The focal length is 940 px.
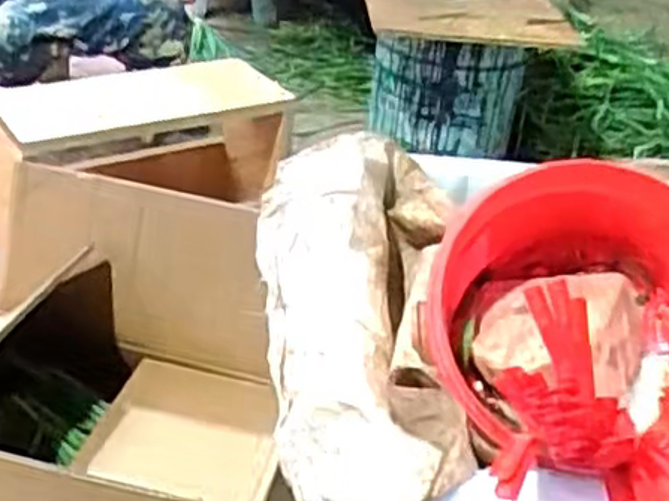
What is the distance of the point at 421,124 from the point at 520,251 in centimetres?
99.2

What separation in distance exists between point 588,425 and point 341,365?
251 mm

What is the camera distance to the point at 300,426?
2.298 feet

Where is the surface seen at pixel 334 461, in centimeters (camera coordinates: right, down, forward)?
(-0.1, 14.4, 66.5)

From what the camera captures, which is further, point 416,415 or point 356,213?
point 356,213

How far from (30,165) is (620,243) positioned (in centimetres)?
56.8

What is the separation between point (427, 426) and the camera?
65.3cm

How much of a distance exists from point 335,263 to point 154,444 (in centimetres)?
25.7

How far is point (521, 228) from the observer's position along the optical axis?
736mm

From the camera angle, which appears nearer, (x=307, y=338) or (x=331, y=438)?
(x=331, y=438)

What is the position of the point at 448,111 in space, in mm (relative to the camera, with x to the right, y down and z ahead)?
(203, -249, 1688)

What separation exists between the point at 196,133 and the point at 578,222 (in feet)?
1.950

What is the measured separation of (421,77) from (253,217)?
79.9 centimetres

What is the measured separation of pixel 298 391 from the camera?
727 millimetres

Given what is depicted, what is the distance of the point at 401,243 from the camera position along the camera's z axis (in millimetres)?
976

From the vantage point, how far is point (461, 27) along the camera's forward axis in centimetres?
147.2

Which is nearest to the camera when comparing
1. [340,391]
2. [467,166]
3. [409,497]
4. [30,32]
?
[409,497]

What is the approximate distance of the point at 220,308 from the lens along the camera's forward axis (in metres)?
0.952

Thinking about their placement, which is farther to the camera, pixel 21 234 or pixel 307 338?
pixel 21 234

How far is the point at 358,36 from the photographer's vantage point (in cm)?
207.4

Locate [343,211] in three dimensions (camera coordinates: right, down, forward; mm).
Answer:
(8, -36, 865)

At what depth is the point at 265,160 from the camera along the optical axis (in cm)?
122.1

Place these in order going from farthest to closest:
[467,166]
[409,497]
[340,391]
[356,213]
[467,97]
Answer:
[467,97]
[467,166]
[356,213]
[340,391]
[409,497]
